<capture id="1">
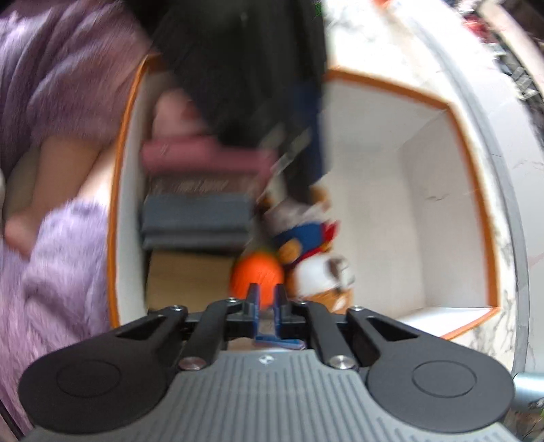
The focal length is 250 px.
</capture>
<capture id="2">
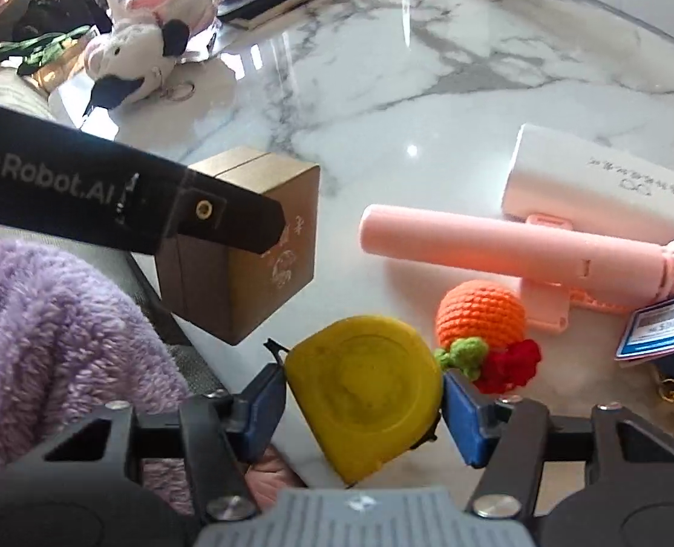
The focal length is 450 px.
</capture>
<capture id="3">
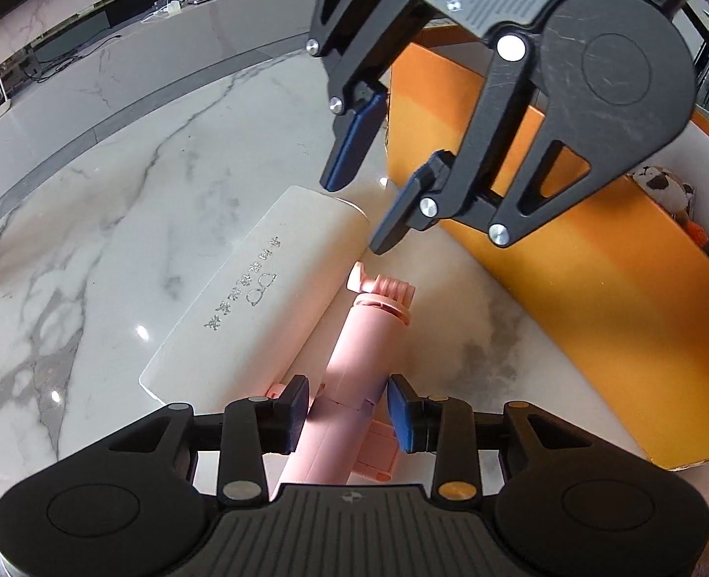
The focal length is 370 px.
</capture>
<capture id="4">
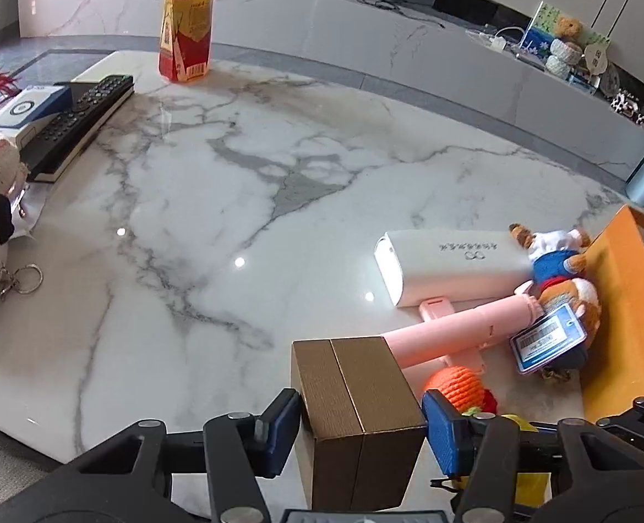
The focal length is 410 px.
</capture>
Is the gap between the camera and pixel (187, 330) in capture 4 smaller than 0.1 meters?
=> no
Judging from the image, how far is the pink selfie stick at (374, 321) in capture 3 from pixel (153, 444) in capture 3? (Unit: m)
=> approx. 0.108 meters
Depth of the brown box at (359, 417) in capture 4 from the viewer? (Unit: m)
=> approx. 0.123 meters
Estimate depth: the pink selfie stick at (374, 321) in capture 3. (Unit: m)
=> approx. 0.161 meters
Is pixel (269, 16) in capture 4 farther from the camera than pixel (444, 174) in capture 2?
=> yes
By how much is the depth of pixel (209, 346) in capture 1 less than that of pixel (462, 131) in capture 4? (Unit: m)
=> 0.506 meters
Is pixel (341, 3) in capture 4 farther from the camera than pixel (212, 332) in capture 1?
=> yes
